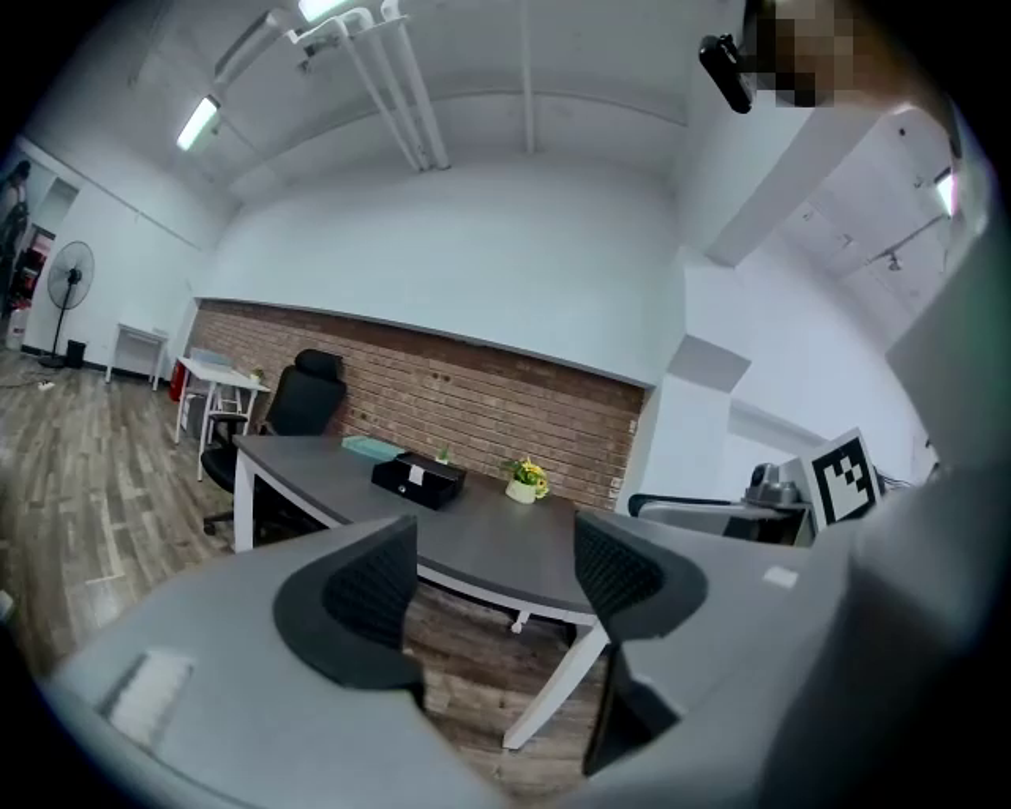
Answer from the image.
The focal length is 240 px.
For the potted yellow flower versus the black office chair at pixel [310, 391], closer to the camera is the potted yellow flower.
